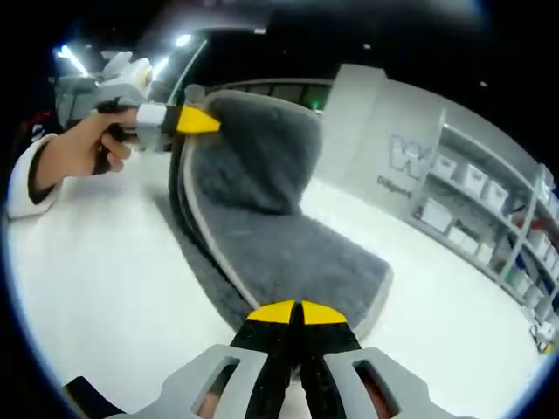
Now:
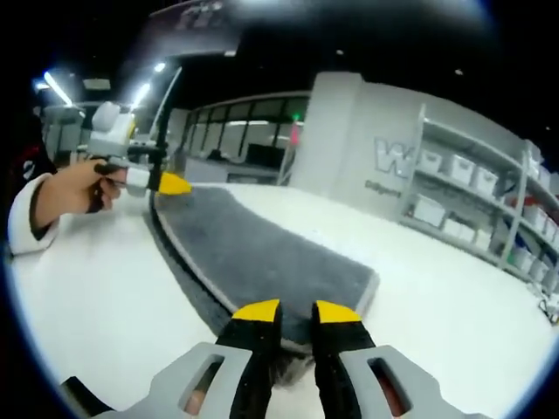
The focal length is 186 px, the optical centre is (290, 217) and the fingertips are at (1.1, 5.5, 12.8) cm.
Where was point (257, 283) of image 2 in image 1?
[272, 265]
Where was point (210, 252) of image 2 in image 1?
[223, 223]
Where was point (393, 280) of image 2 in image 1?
[403, 278]
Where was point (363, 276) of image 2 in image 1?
[379, 268]
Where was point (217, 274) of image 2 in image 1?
[229, 247]
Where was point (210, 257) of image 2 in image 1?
[224, 227]
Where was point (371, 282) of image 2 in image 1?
[387, 275]
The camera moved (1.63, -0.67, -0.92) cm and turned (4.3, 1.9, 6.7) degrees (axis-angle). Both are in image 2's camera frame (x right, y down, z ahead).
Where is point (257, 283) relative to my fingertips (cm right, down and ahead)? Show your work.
In image 1: (272, 265)
Lens distortion: too large to triangulate
Depth ~ 13.6 cm
Right of the camera ~ -2.6 cm
Down from the camera ~ 5.1 cm
Offset = (right, down, depth) - fingertips = (-2.6, 5.1, 13.6) - (1.1, 5.5, 12.8) = (-3.7, -0.4, 0.8) cm
Would closing now pinch that exact spot? maybe
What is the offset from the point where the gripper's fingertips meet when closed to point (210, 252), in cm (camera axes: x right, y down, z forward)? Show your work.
In image 1: (223, 223)
Lens distortion: too large to triangulate
Depth ~ 16.8 cm
Right of the camera ~ -7.9 cm
Down from the camera ~ 3.4 cm
Offset = (right, down, depth) - fingertips = (-7.9, 3.4, 16.8) - (1.1, 5.5, 12.8) = (-9.0, -2.1, 4.0) cm
Would closing now pinch that exact spot? no
